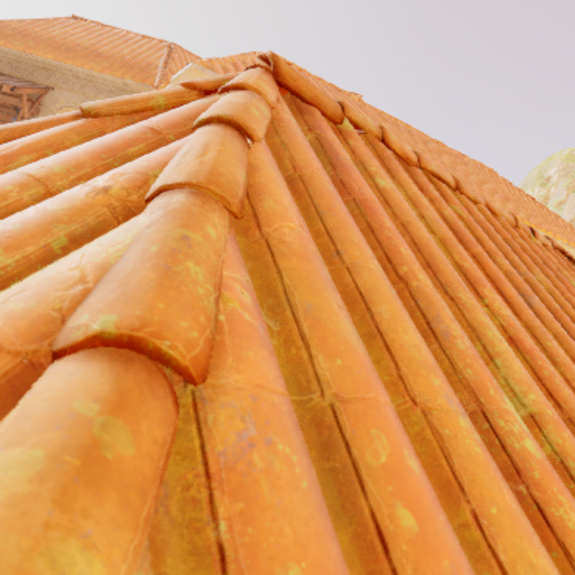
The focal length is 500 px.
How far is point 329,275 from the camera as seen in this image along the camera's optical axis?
1157 millimetres

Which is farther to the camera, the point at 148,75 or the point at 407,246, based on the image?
the point at 148,75

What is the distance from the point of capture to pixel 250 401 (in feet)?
2.36

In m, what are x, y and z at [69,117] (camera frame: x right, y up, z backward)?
(-0.70, 0.56, -1.57)

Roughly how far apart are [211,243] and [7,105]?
49.7 ft

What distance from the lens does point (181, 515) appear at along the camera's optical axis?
24.4 inches

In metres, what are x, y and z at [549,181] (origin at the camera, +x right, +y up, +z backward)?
(22.55, 9.21, -41.06)

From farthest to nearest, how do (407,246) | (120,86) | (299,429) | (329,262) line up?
(120,86), (407,246), (329,262), (299,429)

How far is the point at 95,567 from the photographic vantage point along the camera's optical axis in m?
0.46

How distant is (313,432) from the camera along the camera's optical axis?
0.84 meters

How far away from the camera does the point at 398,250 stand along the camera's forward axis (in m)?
1.53

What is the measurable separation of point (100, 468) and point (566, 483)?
120 centimetres

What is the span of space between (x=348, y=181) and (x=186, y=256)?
3.40ft

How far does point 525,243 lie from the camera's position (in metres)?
3.14

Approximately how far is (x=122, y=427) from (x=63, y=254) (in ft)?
1.61

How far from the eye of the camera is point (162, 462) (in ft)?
1.95

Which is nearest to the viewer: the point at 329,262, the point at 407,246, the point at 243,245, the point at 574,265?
the point at 243,245

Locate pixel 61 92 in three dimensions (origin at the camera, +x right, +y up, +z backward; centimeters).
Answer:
(-616, 536, -1320)

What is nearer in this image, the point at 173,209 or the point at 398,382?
the point at 173,209

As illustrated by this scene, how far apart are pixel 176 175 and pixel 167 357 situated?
492 millimetres

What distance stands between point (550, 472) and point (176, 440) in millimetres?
904

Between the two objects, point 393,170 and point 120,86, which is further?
point 120,86

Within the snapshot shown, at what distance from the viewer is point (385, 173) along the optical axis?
2068mm
